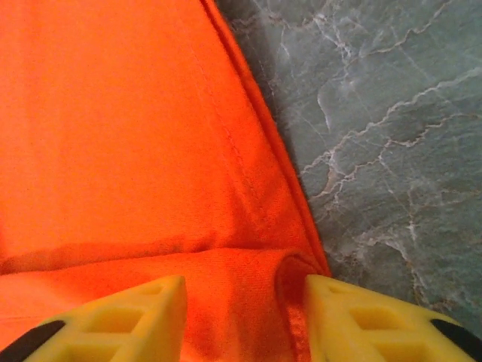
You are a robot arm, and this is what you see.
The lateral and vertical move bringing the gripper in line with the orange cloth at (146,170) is 0.047 metres left and 0.015 metres up.
